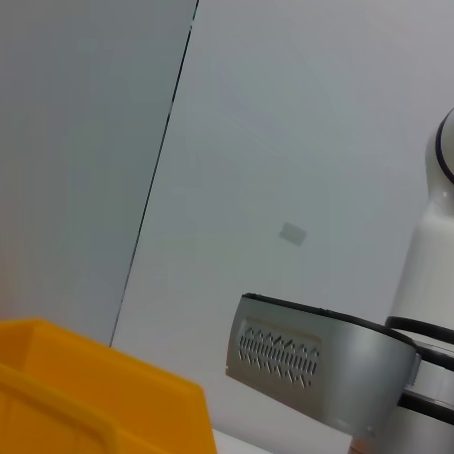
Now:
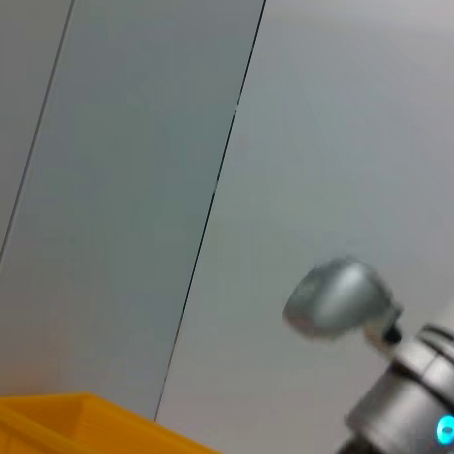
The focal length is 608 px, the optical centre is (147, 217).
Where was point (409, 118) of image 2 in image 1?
[376, 23]
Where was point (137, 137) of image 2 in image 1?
[84, 40]
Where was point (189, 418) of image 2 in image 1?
[146, 339]
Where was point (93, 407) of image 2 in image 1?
[43, 333]
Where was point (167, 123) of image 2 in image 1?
[118, 26]
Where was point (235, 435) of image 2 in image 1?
[192, 354]
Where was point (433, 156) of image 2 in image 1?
[400, 64]
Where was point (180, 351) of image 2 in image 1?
[136, 273]
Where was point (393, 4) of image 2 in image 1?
out of view
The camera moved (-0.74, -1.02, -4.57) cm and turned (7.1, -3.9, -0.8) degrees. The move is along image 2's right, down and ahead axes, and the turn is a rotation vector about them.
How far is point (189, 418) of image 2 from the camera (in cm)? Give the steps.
Same point in image 1: (146, 339)
Lens distortion: small
Without the rotation = (146, 339) rotated by (-7.1, 3.9, 0.8) degrees = (186, 420)
Disparity in x = 186 - 189 = -3 px, too small to triangulate
Depth ≈ 83.1 cm
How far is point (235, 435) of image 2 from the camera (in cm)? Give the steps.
Same point in image 1: (192, 354)
Lens distortion: small
Without the rotation = (192, 354) rotated by (-7.1, 3.9, 0.8) degrees = (234, 438)
Disparity in y = 438 - 435 = 3 px, too small to triangulate
Depth ≈ 80.4 cm
